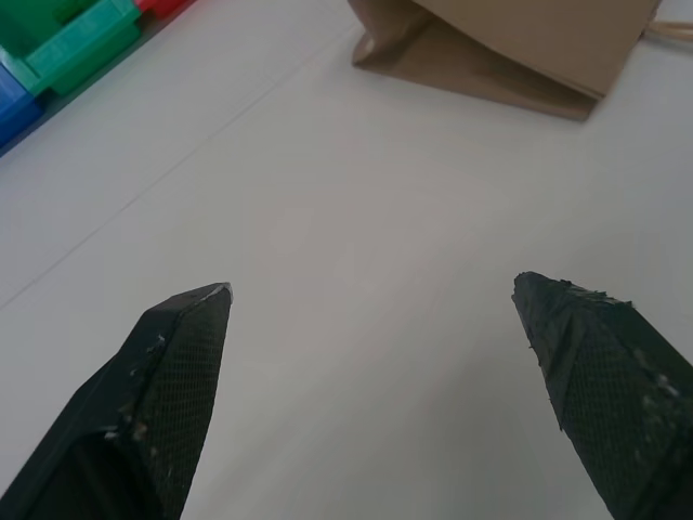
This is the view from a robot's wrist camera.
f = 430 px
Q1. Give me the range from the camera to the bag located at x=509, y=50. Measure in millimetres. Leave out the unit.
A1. 204

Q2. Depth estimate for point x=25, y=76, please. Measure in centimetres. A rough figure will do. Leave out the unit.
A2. 40

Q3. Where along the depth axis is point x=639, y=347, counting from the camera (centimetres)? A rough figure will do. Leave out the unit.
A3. 6

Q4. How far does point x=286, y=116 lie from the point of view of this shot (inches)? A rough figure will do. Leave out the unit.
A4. 12

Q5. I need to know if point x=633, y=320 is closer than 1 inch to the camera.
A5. nope

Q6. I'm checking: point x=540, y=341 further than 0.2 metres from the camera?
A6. nope

